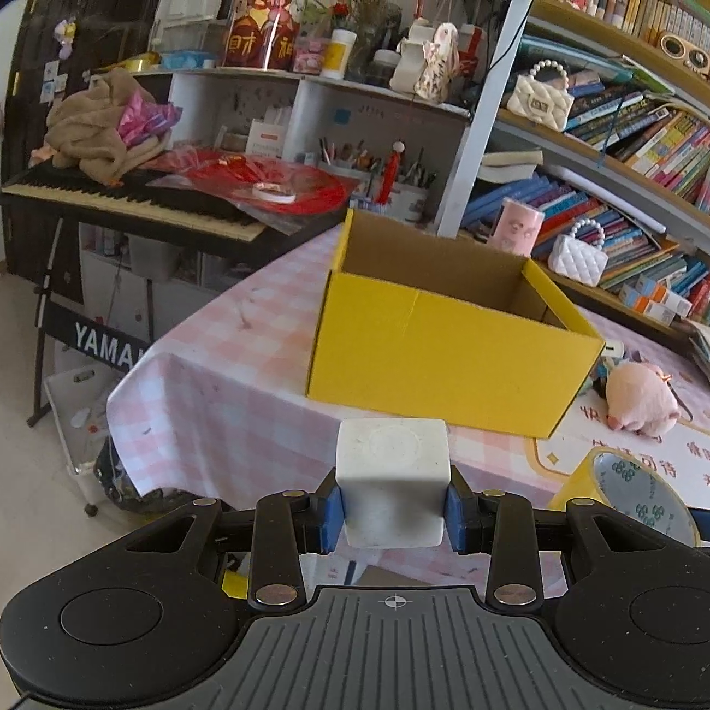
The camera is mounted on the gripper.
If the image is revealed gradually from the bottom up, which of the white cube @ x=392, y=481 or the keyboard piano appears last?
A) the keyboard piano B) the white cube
A

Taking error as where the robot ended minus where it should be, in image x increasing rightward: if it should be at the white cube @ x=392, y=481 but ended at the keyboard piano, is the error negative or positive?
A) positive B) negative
B

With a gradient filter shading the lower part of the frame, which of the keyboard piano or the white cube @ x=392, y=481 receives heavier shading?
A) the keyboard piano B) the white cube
B

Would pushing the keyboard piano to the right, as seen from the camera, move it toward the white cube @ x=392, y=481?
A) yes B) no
A

